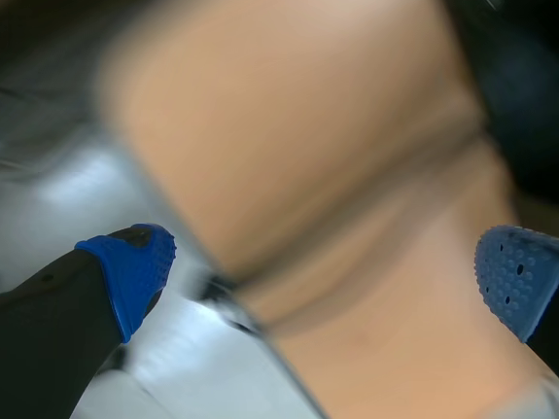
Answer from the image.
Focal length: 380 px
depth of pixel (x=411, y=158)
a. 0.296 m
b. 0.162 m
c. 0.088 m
a
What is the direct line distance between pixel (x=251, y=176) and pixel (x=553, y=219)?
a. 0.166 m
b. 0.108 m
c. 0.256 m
c
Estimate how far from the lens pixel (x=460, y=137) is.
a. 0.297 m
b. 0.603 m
a
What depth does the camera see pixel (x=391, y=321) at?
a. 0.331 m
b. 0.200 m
a
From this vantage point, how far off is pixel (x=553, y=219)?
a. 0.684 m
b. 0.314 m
b
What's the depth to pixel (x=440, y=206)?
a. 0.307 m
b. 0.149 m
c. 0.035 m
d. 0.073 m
a
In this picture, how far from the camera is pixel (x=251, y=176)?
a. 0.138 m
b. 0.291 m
b
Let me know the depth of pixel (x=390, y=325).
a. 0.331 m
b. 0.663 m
a
